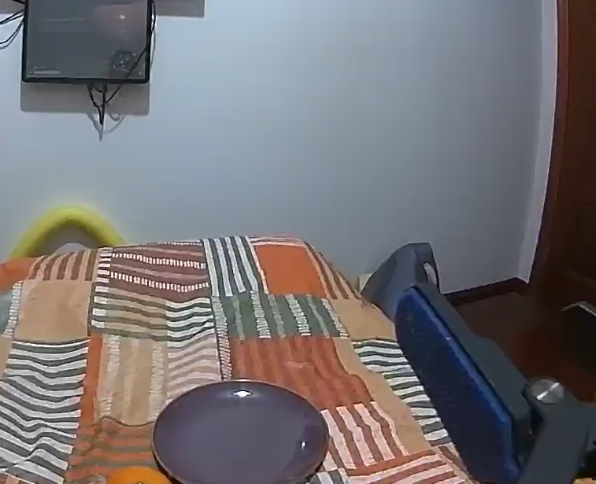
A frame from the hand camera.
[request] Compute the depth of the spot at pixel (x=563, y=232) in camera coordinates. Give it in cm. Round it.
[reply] 213 cm
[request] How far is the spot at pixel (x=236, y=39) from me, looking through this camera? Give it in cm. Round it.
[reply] 148 cm
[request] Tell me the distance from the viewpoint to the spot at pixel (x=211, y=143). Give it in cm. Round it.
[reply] 156 cm
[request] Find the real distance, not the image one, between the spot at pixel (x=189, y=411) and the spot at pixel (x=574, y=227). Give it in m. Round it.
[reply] 2.10 m
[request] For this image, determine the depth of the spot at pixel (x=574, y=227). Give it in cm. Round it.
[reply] 206 cm
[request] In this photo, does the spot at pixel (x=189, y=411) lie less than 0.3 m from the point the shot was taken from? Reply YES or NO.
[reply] NO
